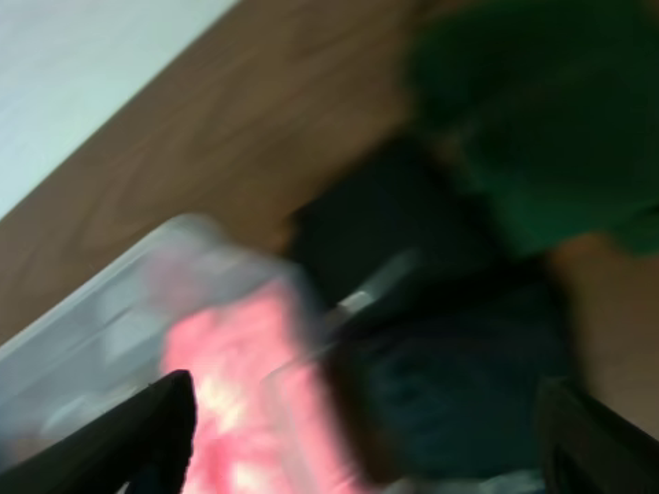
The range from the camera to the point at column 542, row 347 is 23 cm.
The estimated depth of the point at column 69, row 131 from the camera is 49 cm.
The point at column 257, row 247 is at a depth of 38 cm.
